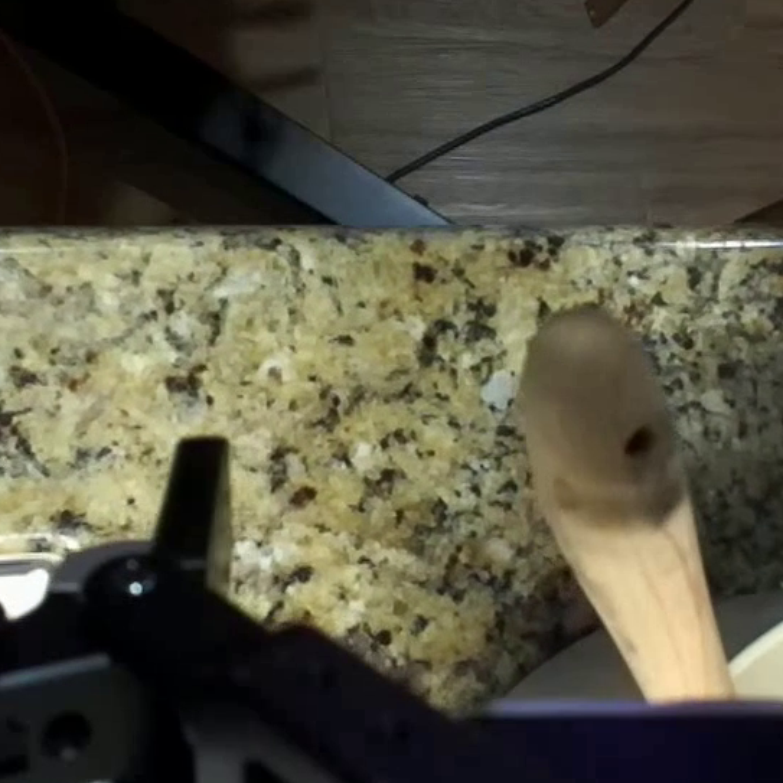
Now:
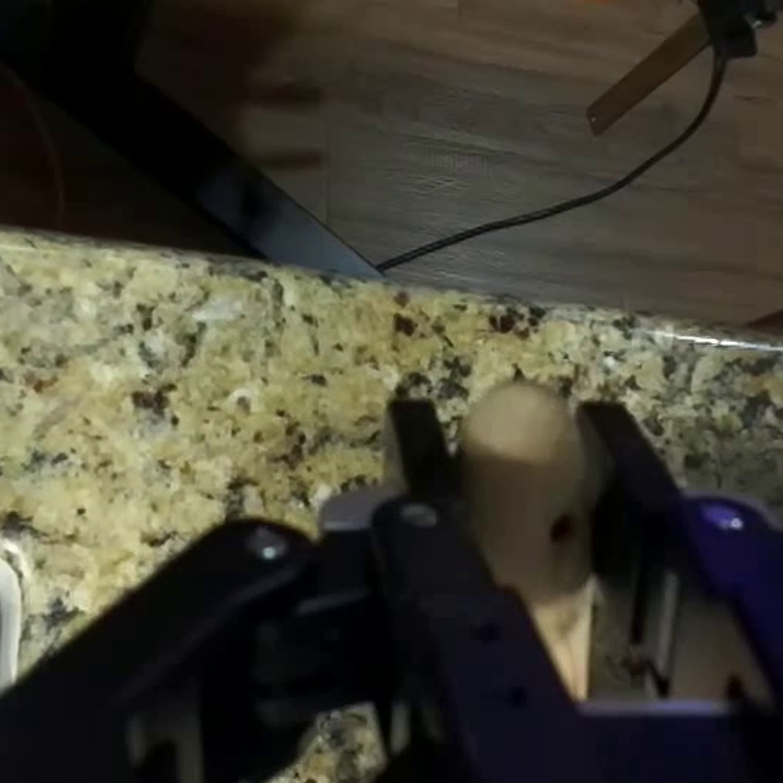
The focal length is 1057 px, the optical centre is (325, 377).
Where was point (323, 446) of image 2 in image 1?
[358, 405]
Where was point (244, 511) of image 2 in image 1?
[288, 479]
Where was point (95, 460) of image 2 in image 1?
[138, 449]
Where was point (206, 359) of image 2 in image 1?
[233, 335]
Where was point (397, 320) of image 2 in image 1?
[416, 269]
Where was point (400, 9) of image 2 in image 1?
out of view
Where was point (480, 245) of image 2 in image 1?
[490, 143]
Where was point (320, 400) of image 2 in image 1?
[350, 360]
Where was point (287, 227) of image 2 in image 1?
[293, 150]
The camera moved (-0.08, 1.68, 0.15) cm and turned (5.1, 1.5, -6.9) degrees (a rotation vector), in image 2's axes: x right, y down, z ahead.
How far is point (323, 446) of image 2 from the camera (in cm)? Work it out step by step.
Same point in image 1: (358, 405)
Lens distortion: small
Corrected for the turn = (358, 405) rotated by (-5.1, -1.5, 6.9) degrees = (321, 501)
Parallax in y = 501 - 446 = 55 px
Pixels from centre = 501 - 377 = 124 px
Depth = (focal length * move down - pixels from centre * move ahead) / parallax = (1057 * 1.68 - 124 * 0.15) / 55 = (1775.76 - 18.6) / 55 = 1757.16 / 55 = 31.9 cm
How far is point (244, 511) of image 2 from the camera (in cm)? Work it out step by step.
Same point in image 1: (288, 479)
Lens distortion: small
Corrected for the turn = (288, 479) rotated by (-5.1, -1.5, 6.9) degrees = (242, 568)
Parallax in y = 568 - 511 = 57 px
Pixels from centre = 568 - 377 = 191 px
Depth = (focal length * move down - pixels from centre * move ahead) / parallax = (1057 * 1.68 - 191 * 0.15) / 57 = (1775.76 - 28.65) / 57 = 1747.11 / 57 = 30.7 cm
